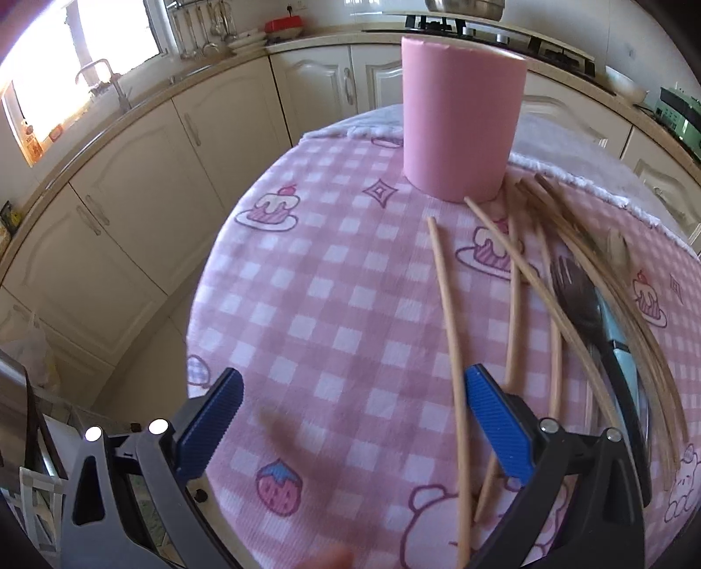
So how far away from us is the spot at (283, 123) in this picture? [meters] 0.995 m
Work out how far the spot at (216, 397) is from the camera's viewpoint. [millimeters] 87 mm
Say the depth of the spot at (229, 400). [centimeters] 9.7 cm
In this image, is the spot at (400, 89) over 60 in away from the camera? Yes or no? no
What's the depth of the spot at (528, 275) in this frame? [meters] 0.128 m
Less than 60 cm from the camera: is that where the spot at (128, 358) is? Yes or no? no
